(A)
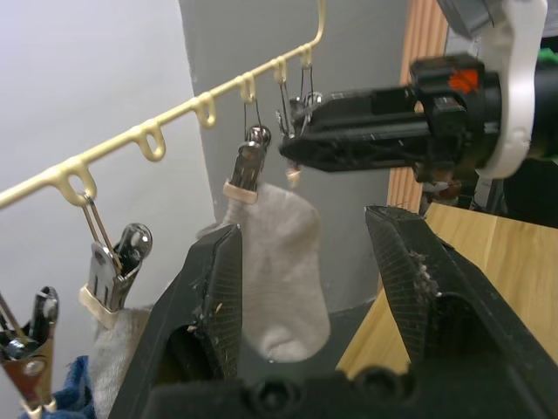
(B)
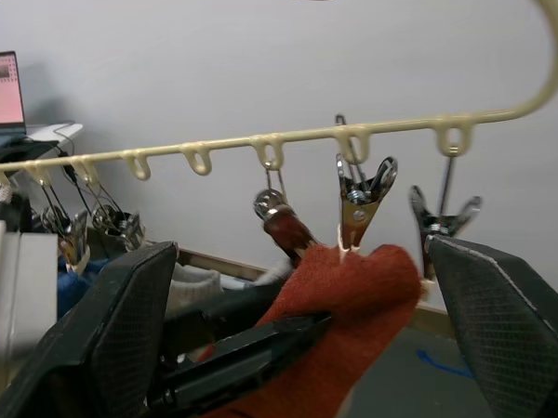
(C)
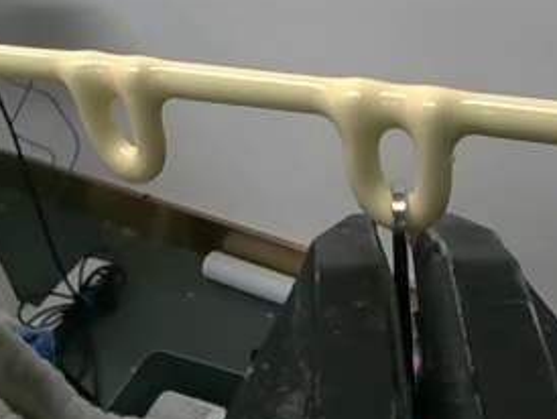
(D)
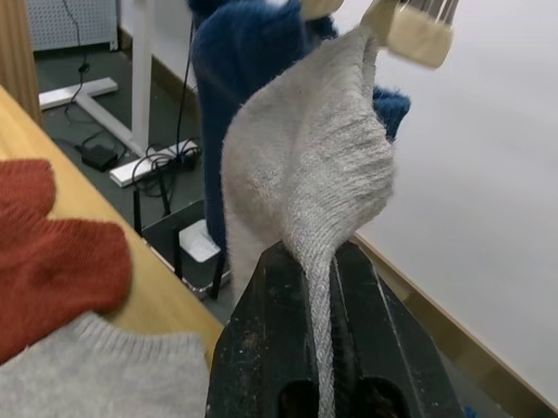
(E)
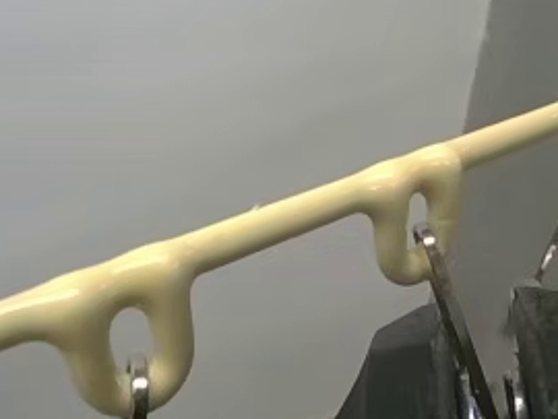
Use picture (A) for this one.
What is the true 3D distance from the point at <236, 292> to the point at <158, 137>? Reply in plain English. Taking depth into account, the point at <236, 292> and the point at <158, 137> are 7.3 centimeters apart.
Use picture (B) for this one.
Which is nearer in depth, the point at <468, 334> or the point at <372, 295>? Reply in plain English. Of the two, the point at <468, 334> and the point at <372, 295>, the one nearest the camera is the point at <468, 334>.
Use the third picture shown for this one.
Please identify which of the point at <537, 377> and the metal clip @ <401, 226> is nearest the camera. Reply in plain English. When the point at <537, 377> and the metal clip @ <401, 226> are compared by distance to the camera, the closer is the point at <537, 377>.
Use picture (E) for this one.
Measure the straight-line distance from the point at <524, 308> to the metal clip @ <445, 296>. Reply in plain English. The estimated distance from the metal clip @ <445, 296> to the point at <524, 308> is 1.4 centimeters.
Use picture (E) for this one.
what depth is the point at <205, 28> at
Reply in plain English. The picture puts the point at <205, 28> at a depth of 77.9 centimeters.
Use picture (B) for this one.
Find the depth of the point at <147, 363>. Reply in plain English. The range from the camera to the point at <147, 363> is 8.0 centimeters.
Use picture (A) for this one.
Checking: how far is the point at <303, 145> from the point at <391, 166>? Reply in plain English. The Euclidean distance from the point at <303, 145> to the point at <391, 166> measures 4.2 centimeters.
